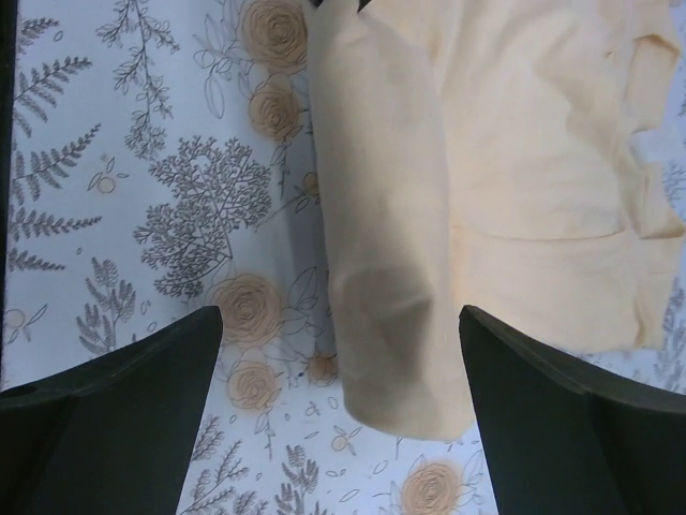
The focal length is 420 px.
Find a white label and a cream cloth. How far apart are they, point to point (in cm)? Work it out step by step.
White label: at (658, 145), depth ≈ 31.8 cm
Cream cloth: at (485, 182), depth ≈ 26.4 cm
Gap across the image ≈ 15.7 cm
Depth gap = 31.8 - 26.4 = 5.4 cm
Distance = sqrt(gap across the image^2 + depth gap^2) = sqrt(15.7^2 + 5.4^2) = 16.6 cm
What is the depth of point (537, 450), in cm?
8.9
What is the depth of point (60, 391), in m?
0.074
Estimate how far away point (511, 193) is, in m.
0.274
